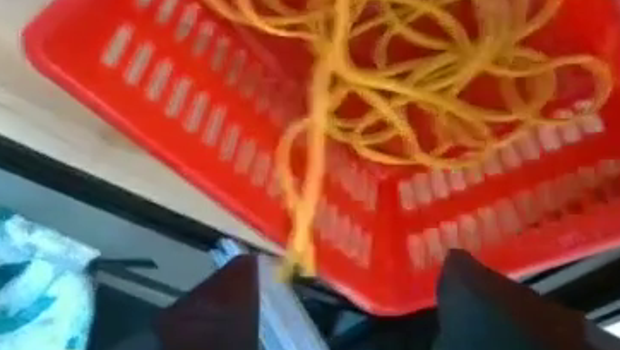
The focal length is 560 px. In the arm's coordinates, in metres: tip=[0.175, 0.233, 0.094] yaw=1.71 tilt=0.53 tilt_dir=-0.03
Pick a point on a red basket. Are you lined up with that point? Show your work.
Red basket: pixel (257, 165)
Going straight down, the gripper lands at: (369, 8)
Error right in the picture ≈ -0.031 m
Error up in the picture ≈ -0.034 m
Picture right, in the arm's axes = (cos(yaw), sin(yaw)) = (cos(1.71), sin(1.71)) = (-0.139, 0.990)
Picture up, in the arm's axes = (-sin(yaw), cos(yaw)) = (-0.990, -0.139)
Move = error right · picture right + error up · picture up = -0.031 · (-0.139, 0.990) + (-0.034) · (-0.990, -0.139) = (0.038, -0.026) m
Target = tip + move = (0.175, 0.233) + (0.038, -0.026) = (0.213, 0.207) m
Length of the move = √(0.038² + (-0.026)²) = 0.046 m
Lined up (within 0.02 m)? 0.046 ≥ 0.02, so no
